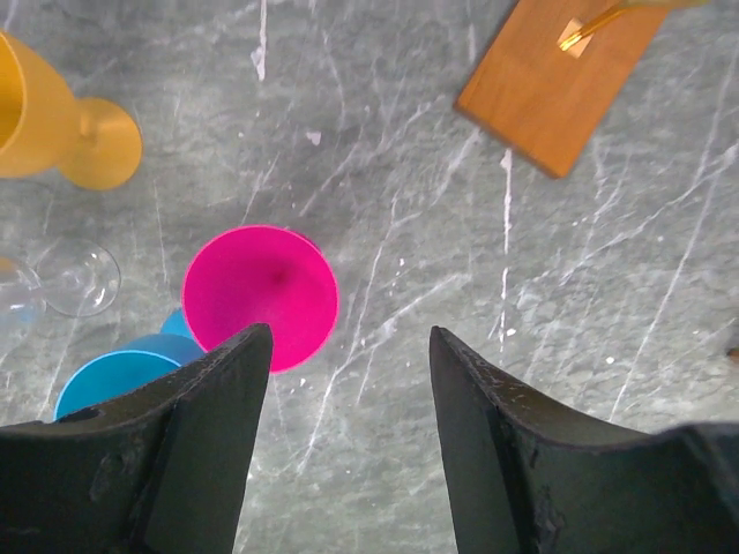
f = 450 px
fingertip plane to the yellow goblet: 9.8 in
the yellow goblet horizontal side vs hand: left
